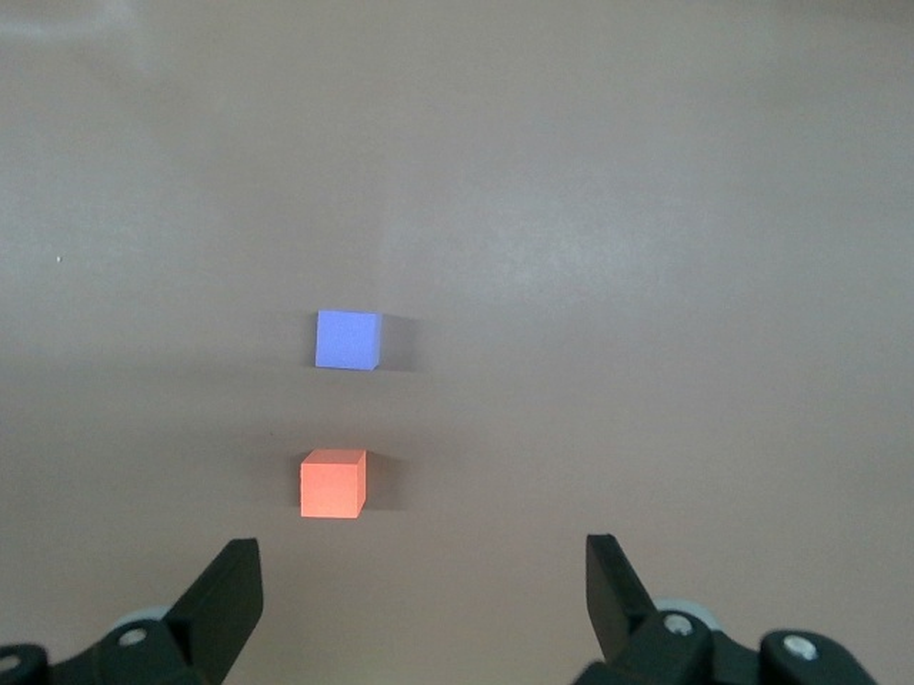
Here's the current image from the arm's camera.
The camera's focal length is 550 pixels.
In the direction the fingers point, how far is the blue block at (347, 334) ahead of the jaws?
Roughly 42.1 centimeters ahead of the tips.

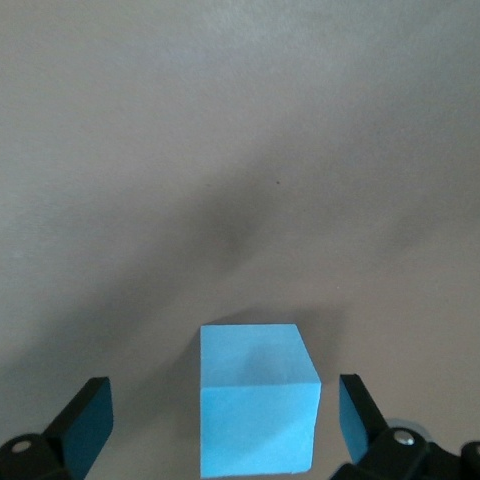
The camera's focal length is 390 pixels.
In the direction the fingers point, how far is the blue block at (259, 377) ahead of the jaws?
Roughly 2.3 centimeters ahead of the tips.

